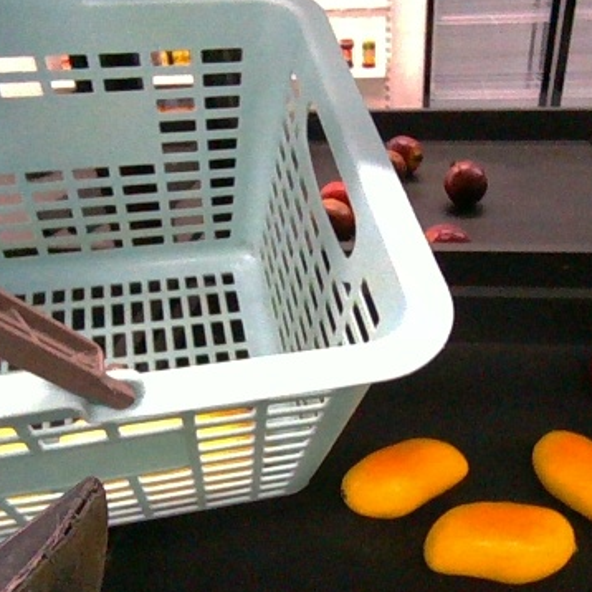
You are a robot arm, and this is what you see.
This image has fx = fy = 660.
Along where the gripper points, the separation between its tips and the basket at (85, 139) is 35.3 centimeters.
In the photo, the basket is found to the left of the gripper.
